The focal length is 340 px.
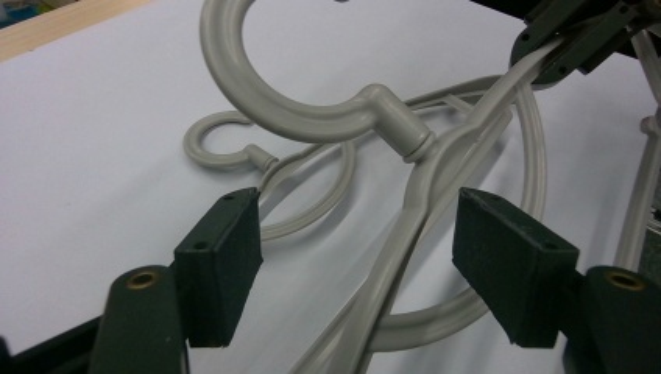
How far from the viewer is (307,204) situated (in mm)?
236

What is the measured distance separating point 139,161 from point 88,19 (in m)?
0.24

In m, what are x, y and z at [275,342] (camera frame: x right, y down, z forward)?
(-0.029, 0.085, 0.184)

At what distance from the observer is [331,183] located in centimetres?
24.8

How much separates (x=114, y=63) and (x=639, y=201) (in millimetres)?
451

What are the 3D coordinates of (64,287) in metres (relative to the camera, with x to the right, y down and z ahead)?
(-0.151, 0.058, 0.192)

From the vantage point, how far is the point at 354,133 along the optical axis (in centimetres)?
10.7

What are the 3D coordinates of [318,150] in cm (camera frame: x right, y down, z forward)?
(-0.7, -2.7, 25.4)

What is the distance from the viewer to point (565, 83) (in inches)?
13.12

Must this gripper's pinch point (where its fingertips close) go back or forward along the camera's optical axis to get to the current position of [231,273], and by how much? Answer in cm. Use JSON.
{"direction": "back", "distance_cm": 3.8}

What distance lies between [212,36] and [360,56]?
0.875ft

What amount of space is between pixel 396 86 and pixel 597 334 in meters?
0.29

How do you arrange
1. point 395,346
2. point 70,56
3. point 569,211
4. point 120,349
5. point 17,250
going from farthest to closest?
1. point 70,56
2. point 569,211
3. point 17,250
4. point 395,346
5. point 120,349

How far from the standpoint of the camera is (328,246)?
219 millimetres

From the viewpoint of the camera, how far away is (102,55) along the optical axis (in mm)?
312

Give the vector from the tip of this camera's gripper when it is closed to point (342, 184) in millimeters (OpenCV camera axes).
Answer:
(-1, -8, 119)

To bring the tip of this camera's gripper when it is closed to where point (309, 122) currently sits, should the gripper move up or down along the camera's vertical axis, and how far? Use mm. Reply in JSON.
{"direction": "up", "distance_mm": 26}

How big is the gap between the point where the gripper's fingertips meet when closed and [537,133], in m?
0.08

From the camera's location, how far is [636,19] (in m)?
0.13

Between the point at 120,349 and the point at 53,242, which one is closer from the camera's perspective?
the point at 120,349

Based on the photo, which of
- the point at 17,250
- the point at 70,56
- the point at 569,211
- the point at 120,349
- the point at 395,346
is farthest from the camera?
the point at 70,56

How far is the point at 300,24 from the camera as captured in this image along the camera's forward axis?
0.36 metres

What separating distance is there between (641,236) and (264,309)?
0.26 metres

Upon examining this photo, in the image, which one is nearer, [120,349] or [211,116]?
[120,349]

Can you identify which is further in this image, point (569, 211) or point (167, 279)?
point (569, 211)

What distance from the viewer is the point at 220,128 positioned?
0.887 feet

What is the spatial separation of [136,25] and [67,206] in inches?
8.56
